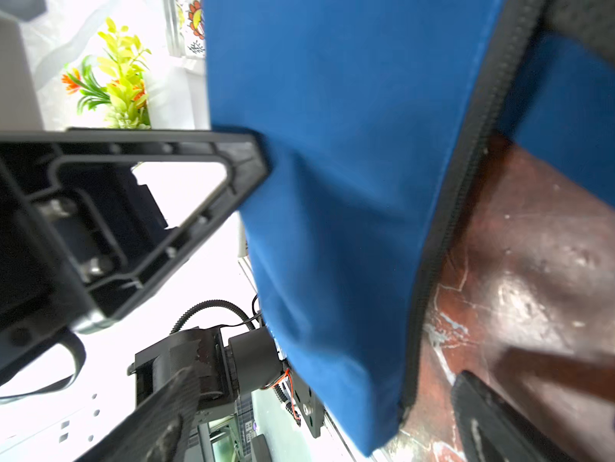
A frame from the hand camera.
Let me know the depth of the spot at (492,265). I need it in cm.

8.9

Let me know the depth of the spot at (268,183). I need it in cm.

10.2

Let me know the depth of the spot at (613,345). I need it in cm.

6.3

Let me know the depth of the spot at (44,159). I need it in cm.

8.9

